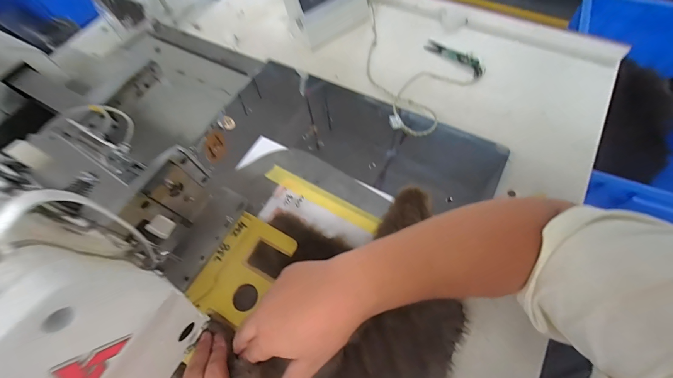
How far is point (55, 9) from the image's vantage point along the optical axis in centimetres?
116.8

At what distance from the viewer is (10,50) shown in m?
0.491

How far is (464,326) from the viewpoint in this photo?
0.335m

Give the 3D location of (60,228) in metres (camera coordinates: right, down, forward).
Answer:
(-0.180, 0.026, 0.190)

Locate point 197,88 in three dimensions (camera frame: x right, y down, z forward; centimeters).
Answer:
(-26.1, -18.9, 54.7)

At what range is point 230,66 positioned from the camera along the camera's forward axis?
1.910 ft

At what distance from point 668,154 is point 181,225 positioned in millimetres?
1002

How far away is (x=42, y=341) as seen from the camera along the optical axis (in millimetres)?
139

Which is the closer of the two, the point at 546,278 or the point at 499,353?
the point at 546,278

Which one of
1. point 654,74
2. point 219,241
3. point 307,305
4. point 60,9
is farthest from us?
point 60,9

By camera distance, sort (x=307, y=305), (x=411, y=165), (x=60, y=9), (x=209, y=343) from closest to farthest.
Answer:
(x=307, y=305) → (x=209, y=343) → (x=411, y=165) → (x=60, y=9)

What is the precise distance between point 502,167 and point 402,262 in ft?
0.846

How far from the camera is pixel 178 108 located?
1.714 feet

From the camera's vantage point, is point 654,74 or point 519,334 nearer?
point 519,334

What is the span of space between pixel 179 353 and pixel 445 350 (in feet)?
0.890

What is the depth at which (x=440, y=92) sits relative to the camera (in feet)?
1.687

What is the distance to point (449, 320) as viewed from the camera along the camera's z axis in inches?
13.24

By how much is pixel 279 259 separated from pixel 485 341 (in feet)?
0.891

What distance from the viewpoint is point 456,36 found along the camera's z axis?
0.575m

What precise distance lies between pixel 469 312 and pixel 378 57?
46.4cm

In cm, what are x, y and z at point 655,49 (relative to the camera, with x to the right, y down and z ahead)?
(75.2, -33.1, 68.8)

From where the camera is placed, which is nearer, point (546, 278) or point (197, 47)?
point (546, 278)

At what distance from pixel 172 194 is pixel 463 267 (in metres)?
0.337
